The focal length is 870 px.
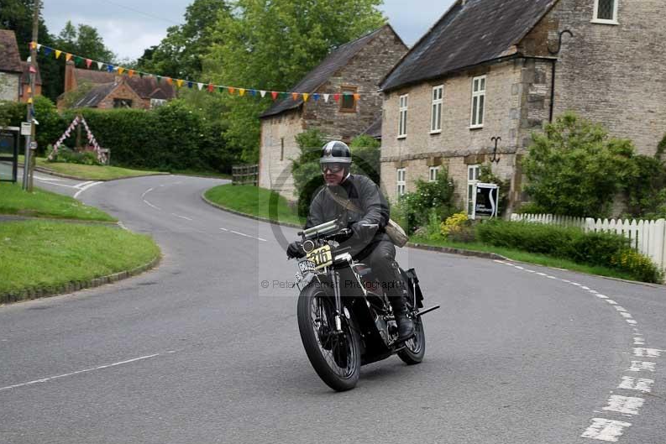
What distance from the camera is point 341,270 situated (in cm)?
735

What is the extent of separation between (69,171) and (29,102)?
25.9m

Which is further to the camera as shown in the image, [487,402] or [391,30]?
[391,30]

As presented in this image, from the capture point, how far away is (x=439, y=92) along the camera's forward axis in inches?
1395

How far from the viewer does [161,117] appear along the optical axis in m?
71.3

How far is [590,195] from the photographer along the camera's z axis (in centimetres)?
2500

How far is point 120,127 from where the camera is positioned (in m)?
69.6

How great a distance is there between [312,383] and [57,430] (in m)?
2.33

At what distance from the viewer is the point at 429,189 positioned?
33.8 meters

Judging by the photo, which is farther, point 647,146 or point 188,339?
point 647,146

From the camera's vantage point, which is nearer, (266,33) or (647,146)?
(647,146)

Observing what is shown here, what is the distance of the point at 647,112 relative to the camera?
3081 cm

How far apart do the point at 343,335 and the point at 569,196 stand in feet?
63.6

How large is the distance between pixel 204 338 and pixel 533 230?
1692 cm

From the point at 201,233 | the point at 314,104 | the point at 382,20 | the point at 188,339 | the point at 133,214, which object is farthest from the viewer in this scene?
the point at 382,20

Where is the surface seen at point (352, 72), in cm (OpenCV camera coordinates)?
(113, -873, 5059)

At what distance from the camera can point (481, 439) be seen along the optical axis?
5.63 metres

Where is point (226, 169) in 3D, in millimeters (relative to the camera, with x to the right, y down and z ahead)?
(-9506, -4716, 77255)

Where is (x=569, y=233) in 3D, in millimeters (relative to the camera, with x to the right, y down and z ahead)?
(6511, 323, 23825)

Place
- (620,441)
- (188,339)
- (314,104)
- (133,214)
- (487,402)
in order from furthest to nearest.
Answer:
(314,104)
(133,214)
(188,339)
(487,402)
(620,441)

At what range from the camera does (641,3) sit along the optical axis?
3067cm

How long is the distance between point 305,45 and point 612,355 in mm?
49774

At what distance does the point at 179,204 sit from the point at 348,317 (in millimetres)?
37095
